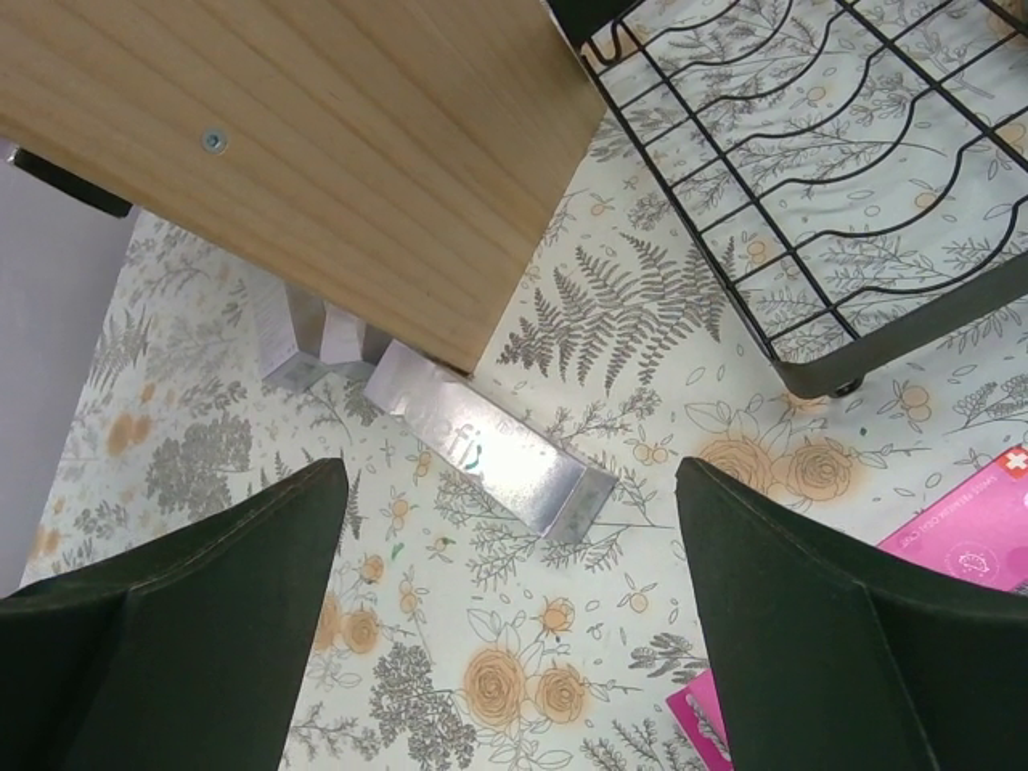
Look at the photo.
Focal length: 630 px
**Question:** Toward which side of the frame must the pink Curaprox toothpaste box at pixel (969,537) be moved to get to the silver toothpaste box at pixel (534,477)? Say left or right.
**Answer:** left

**Question:** Is the 0.03 m opening of the gripper wide enough for the silver toothpaste box at pixel (534,477)?
**Answer:** no

